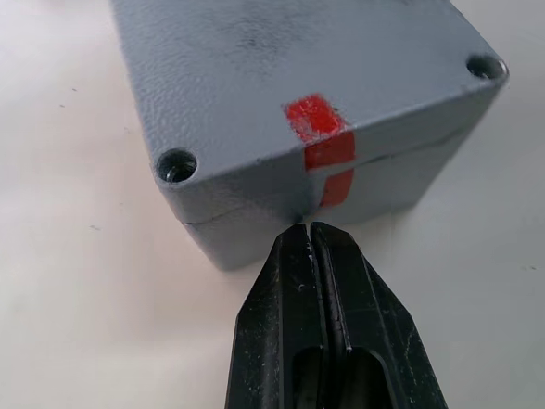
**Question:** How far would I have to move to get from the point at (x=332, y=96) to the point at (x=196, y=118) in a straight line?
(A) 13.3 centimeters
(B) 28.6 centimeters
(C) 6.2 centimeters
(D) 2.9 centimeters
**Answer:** D

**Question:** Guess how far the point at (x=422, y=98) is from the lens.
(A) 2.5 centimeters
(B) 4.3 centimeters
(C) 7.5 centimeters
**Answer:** C

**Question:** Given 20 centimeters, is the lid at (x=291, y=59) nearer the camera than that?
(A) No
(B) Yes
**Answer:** B

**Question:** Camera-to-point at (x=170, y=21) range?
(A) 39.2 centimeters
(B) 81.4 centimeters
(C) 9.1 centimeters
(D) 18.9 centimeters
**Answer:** C

